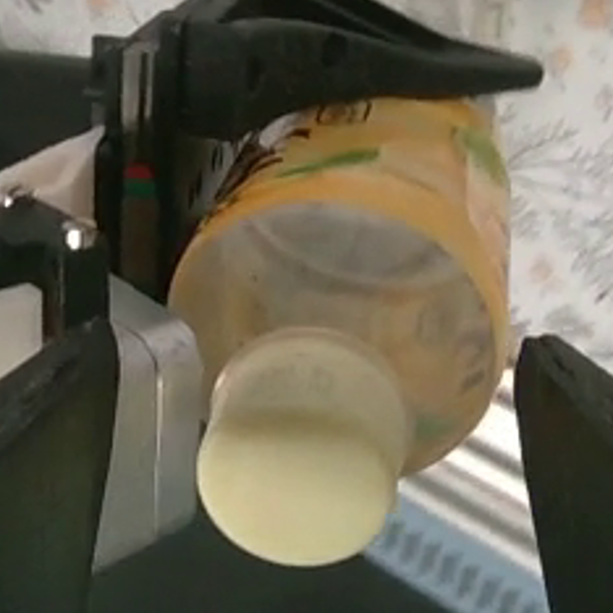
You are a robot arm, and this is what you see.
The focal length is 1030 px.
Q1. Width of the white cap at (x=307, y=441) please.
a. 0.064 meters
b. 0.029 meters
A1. b

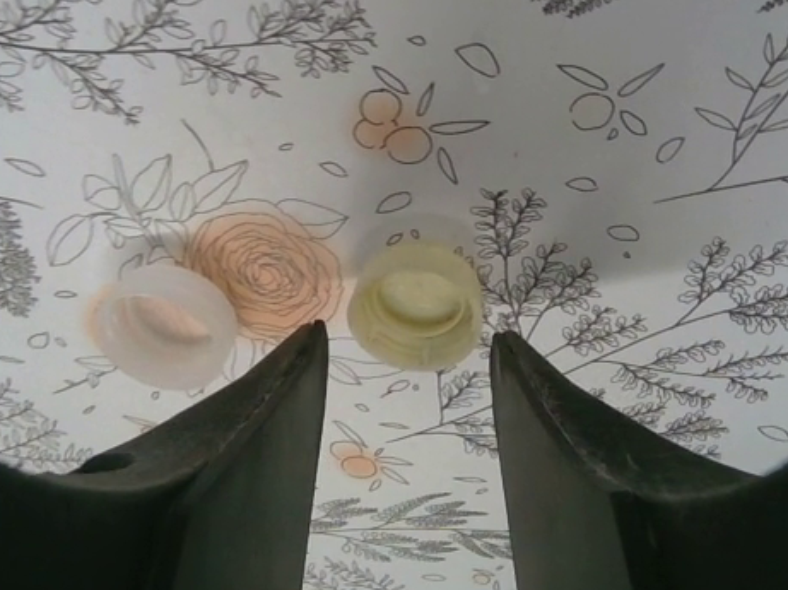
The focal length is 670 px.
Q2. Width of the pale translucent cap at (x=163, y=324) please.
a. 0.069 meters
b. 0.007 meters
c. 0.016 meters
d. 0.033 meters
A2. d

